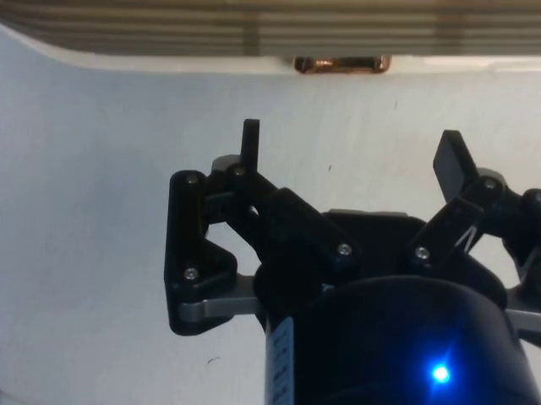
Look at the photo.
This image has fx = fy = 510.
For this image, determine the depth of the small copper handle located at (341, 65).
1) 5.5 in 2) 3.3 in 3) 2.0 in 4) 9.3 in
4) 9.3 in
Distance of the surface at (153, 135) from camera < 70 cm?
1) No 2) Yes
2) Yes
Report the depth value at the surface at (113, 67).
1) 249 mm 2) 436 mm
1) 249 mm
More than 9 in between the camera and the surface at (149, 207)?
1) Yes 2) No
1) Yes
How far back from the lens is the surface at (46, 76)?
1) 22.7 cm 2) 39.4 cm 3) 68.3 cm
2) 39.4 cm
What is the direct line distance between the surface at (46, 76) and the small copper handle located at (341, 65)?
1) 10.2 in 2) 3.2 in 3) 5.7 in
1) 10.2 in
